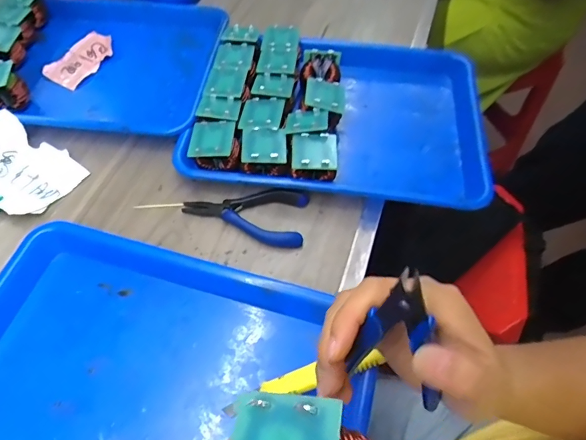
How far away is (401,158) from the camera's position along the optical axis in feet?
1.595

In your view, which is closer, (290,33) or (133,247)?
(133,247)

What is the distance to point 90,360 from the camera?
34.6 cm

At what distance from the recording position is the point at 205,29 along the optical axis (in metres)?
0.599

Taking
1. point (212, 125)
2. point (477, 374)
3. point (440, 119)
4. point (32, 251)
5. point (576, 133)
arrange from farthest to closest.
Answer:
point (576, 133) > point (440, 119) > point (212, 125) > point (32, 251) > point (477, 374)

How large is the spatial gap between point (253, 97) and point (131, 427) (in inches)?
13.70

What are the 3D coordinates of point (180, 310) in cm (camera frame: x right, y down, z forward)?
(-10.2, 8.2, 36.9)

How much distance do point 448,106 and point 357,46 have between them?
0.147 meters

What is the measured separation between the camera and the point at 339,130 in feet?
1.658

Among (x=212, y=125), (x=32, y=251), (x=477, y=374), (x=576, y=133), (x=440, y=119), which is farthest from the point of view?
(x=576, y=133)

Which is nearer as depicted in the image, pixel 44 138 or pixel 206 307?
pixel 206 307

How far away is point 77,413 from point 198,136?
0.897ft

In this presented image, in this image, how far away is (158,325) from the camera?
1.191ft

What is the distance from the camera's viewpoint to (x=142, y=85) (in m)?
0.546

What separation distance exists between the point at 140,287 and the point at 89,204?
12.4cm

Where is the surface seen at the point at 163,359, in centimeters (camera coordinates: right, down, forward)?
(-11.1, 11.9, 34.8)

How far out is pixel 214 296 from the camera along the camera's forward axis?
14.78 inches

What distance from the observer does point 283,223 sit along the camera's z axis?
43.3 cm

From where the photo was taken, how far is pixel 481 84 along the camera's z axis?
106.9 centimetres

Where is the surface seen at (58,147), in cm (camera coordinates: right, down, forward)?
(-27.4, -8.4, 47.1)

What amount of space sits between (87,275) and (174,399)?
0.141m

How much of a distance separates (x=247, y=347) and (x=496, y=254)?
50.1cm

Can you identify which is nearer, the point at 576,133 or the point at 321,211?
the point at 321,211
